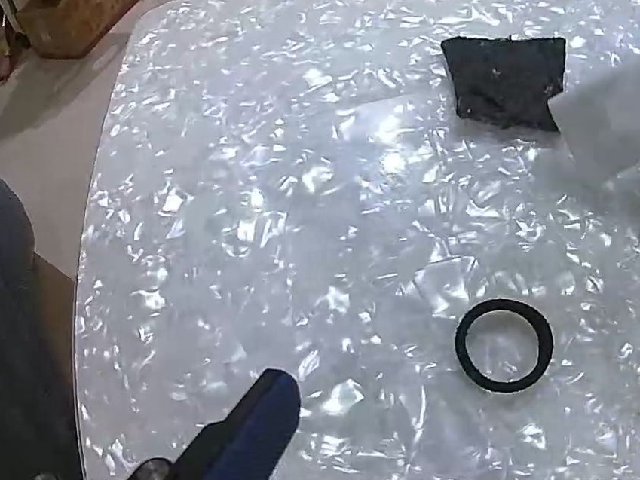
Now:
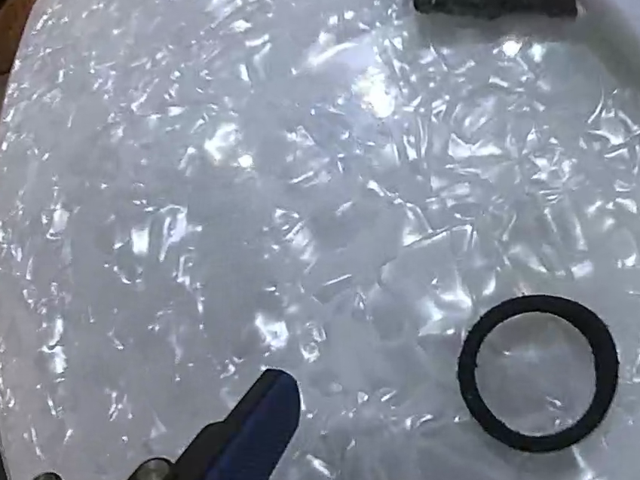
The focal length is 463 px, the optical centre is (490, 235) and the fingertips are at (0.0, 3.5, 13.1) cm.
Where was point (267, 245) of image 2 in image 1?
[342, 248]
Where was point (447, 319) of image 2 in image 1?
[452, 308]
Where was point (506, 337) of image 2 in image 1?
[487, 322]
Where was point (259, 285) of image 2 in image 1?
[333, 272]
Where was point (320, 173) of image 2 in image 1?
[383, 210]
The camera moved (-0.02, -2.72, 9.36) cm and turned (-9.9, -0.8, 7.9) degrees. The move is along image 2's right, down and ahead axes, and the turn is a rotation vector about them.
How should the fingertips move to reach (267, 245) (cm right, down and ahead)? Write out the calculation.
In image 1: (342, 248)
Lens distortion: too large to triangulate
Depth by eye ~ 14.6 cm
Right of the camera ~ -7.7 cm
Down from the camera ~ 0.3 cm
From the fingertips = (right, down, depth) - fingertips = (-7.7, 0.3, 14.6) - (0.0, 3.5, 13.1) = (-7.7, -3.2, 1.5) cm
Would closing now pinch that exact spot? no
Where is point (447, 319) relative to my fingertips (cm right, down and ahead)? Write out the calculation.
In image 1: (452, 308)
Lens distortion: small
With the camera's turn undone = (452, 308) rotated by (9.9, 0.8, -7.9) degrees = (464, 232)
Shift in y = 232 - 319 = -87 px
Pixels from centre = 232 - 235 = -3 px
Depth = (focal length * move down - pixels from centre * move ahead) / shift = (463 * (-2.72) - (-3) * 9.36) / (-87) = (-1259.36 - (-28.08)) / (-87) = -1231.28 / (-87) = 14.2 cm
Right of the camera = (x - centre x) * depth / focal length = (447 - 490) * 14.2 / 463 = -1.3 cm
Down from the camera = (y - centre y) * depth / focal length = (319 - 235) * 14.2 / 463 = 2.6 cm
From the fingertips = (right, down, depth) - fingertips = (-1.3, 2.6, 14.2) - (0.0, 3.5, 13.1) = (-1.3, -0.9, 1.1) cm
Would closing now pinch that exact spot? maybe
